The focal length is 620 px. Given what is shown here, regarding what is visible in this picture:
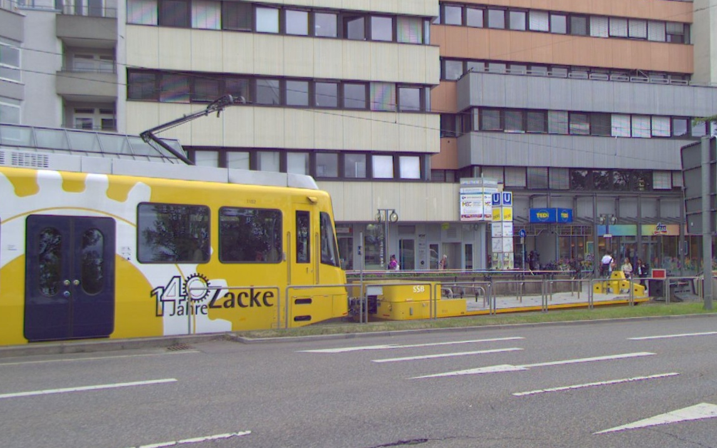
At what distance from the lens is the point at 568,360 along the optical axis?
8.78 metres

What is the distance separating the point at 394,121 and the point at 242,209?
2025cm

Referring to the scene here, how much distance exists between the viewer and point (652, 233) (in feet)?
144

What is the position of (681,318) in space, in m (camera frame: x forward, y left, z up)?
(16.00, -8.44, -2.37)

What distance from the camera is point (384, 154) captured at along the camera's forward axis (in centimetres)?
3558

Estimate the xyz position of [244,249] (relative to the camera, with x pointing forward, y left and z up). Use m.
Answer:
(15.71, 2.90, -0.63)

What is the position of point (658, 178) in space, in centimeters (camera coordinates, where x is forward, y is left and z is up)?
(4473, -2181, 314)

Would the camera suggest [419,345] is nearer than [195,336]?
Yes

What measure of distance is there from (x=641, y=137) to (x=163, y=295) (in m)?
40.5

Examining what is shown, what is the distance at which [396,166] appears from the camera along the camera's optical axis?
3555cm

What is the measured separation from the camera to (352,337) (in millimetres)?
12399

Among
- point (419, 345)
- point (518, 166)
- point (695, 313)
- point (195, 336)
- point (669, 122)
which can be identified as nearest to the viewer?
point (419, 345)

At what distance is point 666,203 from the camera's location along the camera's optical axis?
1749 inches

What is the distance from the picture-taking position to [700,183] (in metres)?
20.0

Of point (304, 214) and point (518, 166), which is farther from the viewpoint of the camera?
point (518, 166)

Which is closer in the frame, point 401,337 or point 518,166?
point 401,337

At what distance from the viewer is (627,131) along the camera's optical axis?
4375 cm

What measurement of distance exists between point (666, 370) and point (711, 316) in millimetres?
10250

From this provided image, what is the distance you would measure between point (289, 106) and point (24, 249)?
23.6 m

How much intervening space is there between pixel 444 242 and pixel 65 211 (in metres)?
29.7

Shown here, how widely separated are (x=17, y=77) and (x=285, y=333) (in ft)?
87.7

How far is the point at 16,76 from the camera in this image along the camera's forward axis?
3157 centimetres

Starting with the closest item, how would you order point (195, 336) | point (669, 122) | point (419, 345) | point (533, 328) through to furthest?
point (419, 345)
point (195, 336)
point (533, 328)
point (669, 122)
